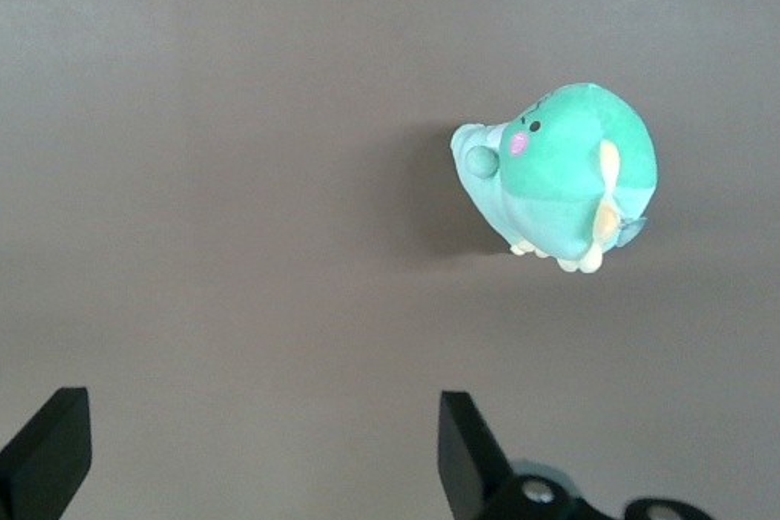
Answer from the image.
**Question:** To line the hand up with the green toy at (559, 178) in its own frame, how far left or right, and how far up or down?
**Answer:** 182 millimetres to the right, then 39 millimetres up

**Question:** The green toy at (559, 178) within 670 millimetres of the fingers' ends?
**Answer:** yes

